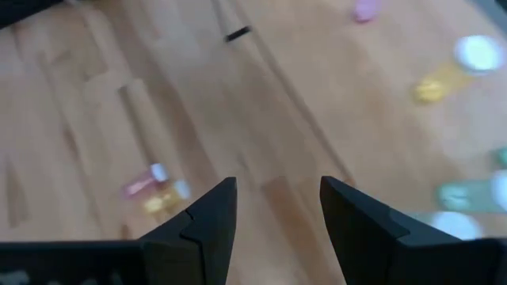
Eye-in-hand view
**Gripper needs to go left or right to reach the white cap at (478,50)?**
right

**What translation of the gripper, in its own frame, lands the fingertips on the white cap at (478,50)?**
right: 5.2 inches, up: 2.1 inches, forward: 3.2 inches

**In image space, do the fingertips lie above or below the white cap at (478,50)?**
below

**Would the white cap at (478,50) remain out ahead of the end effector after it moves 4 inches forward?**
no

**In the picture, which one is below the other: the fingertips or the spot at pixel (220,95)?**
the fingertips

